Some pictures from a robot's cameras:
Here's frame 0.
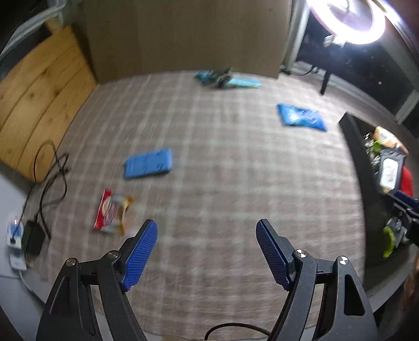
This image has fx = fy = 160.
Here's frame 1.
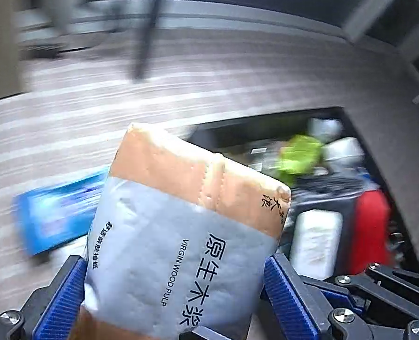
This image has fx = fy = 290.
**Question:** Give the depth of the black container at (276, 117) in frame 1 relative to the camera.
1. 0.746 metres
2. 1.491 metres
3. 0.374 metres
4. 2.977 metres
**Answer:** 3

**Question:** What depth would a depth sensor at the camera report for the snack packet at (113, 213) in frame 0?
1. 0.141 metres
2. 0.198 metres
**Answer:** 2

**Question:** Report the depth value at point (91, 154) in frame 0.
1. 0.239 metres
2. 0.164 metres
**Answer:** 1

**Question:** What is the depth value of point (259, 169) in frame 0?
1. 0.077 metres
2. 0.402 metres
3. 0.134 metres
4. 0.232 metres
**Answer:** 4

